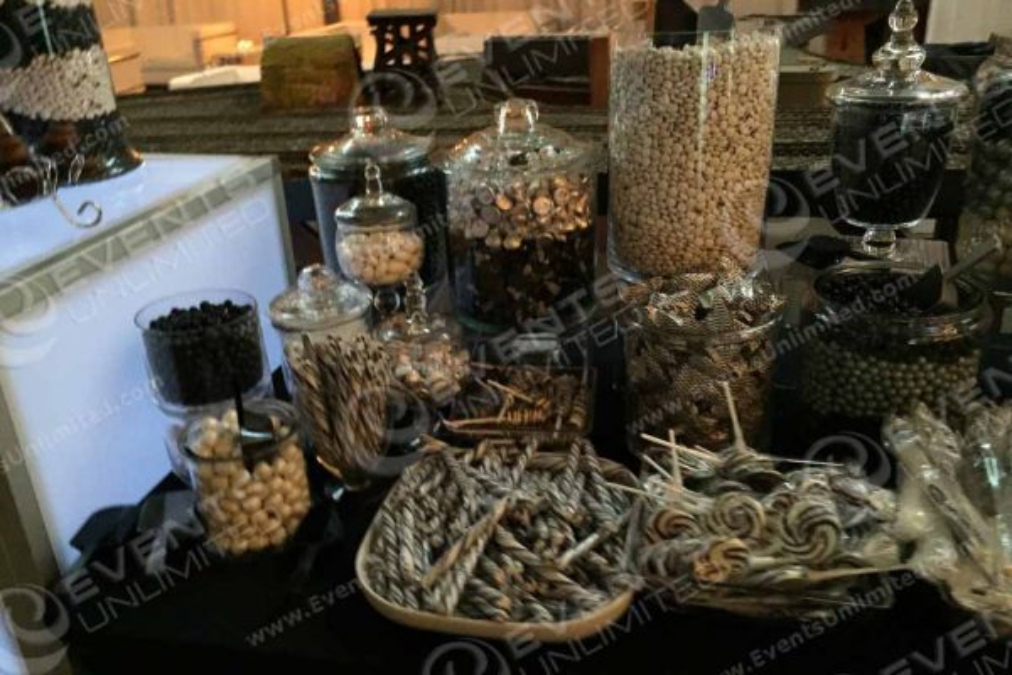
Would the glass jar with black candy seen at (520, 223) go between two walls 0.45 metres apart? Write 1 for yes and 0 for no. 1
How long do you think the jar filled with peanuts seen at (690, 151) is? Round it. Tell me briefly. around 0.3 metres
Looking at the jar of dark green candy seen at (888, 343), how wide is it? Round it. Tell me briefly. I'd estimate 0.2 metres.
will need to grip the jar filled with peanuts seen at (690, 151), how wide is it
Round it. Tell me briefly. Maybe 0.2 metres.
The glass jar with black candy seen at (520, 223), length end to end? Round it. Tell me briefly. I'd put the glass jar with black candy seen at (520, 223) at 0.3 metres.
